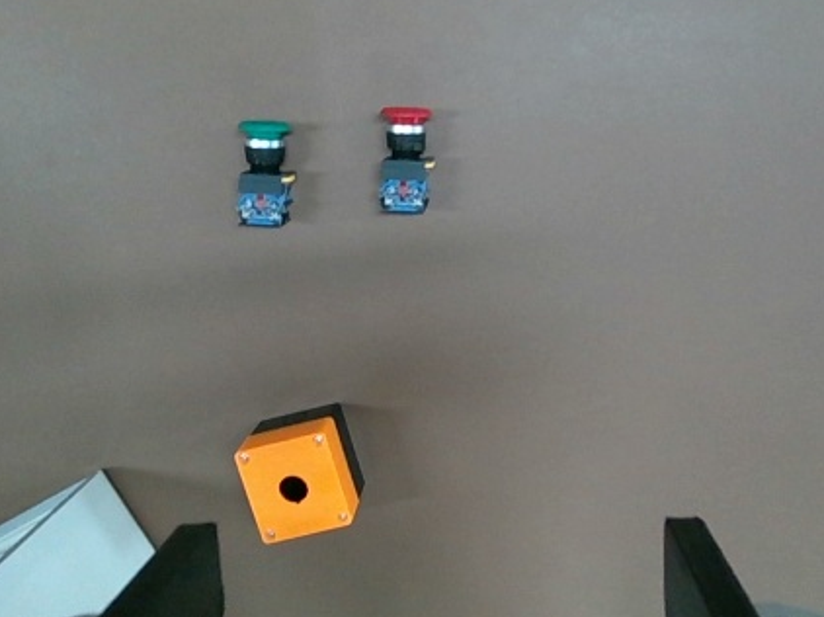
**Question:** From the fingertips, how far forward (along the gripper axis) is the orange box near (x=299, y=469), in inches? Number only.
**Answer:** 15.4

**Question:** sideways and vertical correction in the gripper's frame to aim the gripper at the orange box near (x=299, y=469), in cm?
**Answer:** 13.1 to the left / 14.5 down

